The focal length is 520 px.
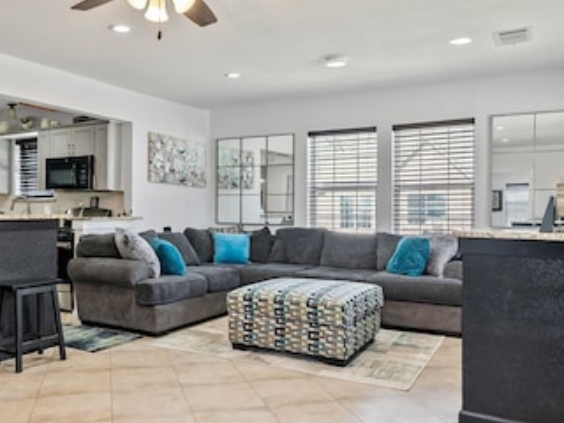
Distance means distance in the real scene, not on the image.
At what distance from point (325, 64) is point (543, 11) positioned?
189cm

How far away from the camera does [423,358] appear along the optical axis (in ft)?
13.1

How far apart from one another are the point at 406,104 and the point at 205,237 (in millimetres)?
2827

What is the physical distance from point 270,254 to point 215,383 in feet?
10.6

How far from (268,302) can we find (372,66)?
2.79 m

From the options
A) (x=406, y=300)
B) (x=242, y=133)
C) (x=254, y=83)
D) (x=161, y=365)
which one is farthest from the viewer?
(x=242, y=133)

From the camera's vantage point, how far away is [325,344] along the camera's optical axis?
3725 mm

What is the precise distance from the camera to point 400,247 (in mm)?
5377

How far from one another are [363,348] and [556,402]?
1729mm

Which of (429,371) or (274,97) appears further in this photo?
(274,97)

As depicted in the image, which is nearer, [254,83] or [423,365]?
[423,365]

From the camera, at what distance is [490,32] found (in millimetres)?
4551

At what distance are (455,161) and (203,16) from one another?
3934 millimetres

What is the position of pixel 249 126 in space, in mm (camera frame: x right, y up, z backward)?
(-485, 1174, -7325)

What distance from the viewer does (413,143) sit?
648 centimetres

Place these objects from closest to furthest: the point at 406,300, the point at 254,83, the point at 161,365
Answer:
the point at 161,365 < the point at 406,300 < the point at 254,83

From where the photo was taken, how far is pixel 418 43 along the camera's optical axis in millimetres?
4764

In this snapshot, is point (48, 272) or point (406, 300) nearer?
point (48, 272)

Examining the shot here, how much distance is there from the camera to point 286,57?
5078 millimetres

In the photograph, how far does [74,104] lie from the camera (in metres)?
5.47

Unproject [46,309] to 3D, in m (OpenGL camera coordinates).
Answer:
(-1.82, -0.75, -3.80)

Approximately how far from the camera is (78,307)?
4.77 meters

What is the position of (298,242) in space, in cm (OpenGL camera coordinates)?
(17, -38, -634)
